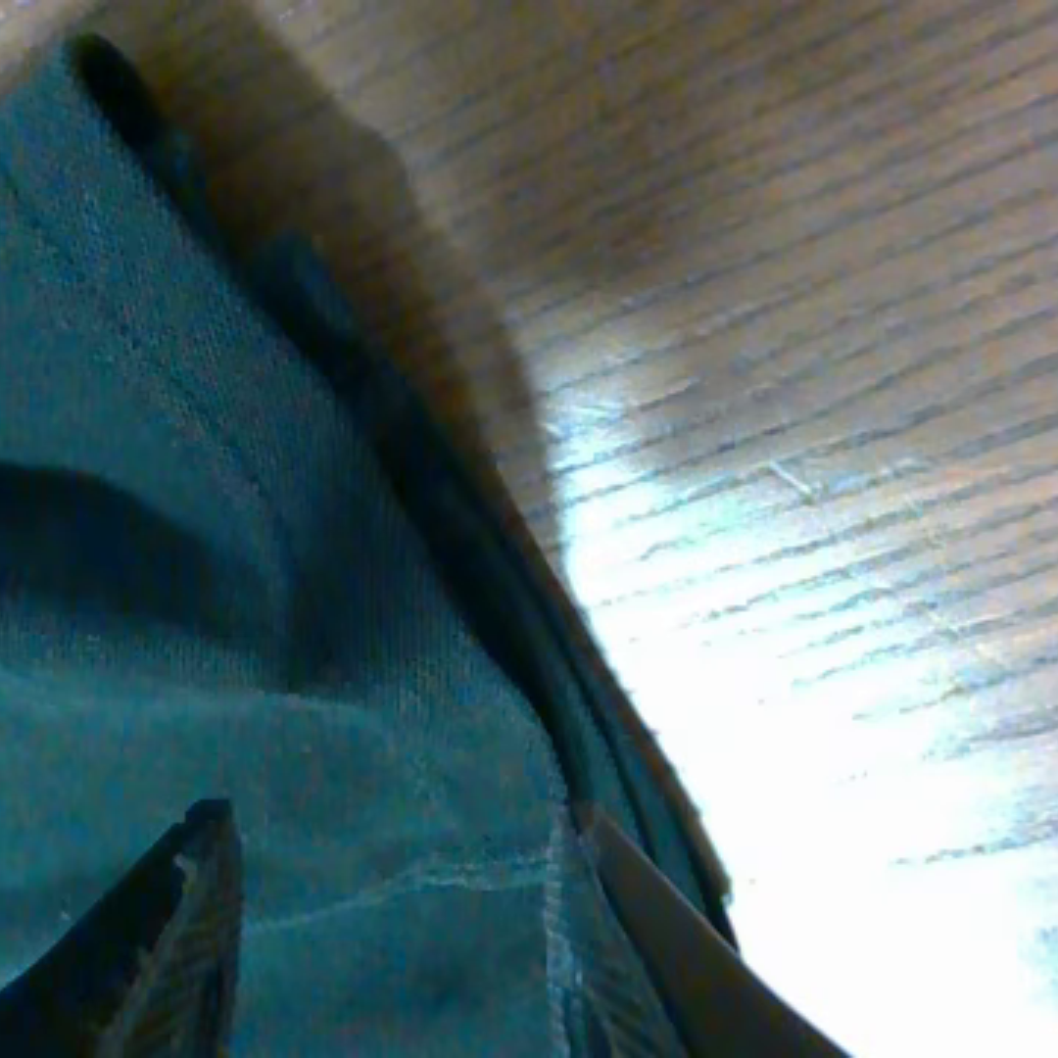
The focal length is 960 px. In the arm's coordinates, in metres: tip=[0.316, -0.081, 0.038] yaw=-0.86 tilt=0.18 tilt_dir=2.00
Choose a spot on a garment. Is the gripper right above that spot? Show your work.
Garment: pixel (4, 583)
Where the gripper would land: (451, 664)
Error right in the image: about -0.069 m
Error up in the image: about 0.006 m
Image right, in the arm's axes = (cos(yaw), sin(yaw)) = (cos(-0.86), sin(-0.86)) = (0.652, -0.758)
Image up, in the arm's axes = (-sin(yaw), cos(yaw)) = (0.758, 0.652)
Move = error right * image right + error up * image up = -0.069 * (0.652, -0.758) + 0.006 * (0.758, 0.652) = (-0.040, 0.056) m
Target = tip + move = (0.316, -0.081) + (-0.040, 0.056) = (0.276, -0.025) m
Distance to move = sqrt((-0.040)^2 + 0.056^2) = 0.069 m
Lined up (within 0.02 m)? 0.069 >= 0.02, so no
